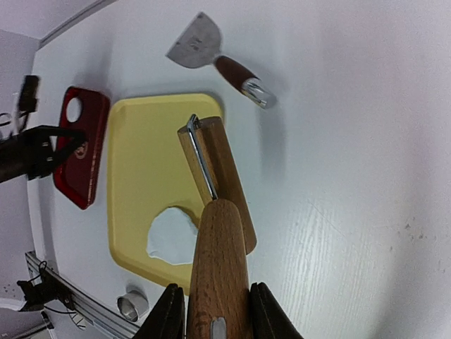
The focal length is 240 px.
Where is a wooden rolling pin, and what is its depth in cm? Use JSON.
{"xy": [220, 284], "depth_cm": 8.6}
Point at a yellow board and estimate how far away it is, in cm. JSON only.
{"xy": [151, 180], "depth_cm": 37.6}
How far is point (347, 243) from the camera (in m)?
0.260
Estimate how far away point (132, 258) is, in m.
0.412
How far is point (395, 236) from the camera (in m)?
0.233
